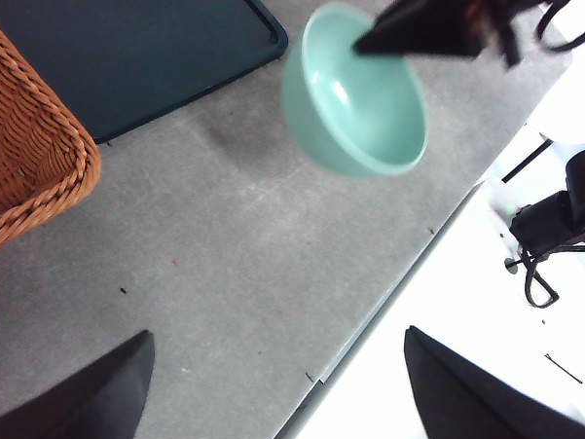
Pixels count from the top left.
To tow the tray near (x=128, y=58) toward the nearer side edge of the picture, do you pull it right? Answer: no
Which half of the frame is the worse place to drop a tool that must not touch the part of the basket near (x=11, y=146), right or left? Answer: left
Would panning the wrist camera slightly right bring the tray near (x=128, y=58) nearer the image centre? Answer: no
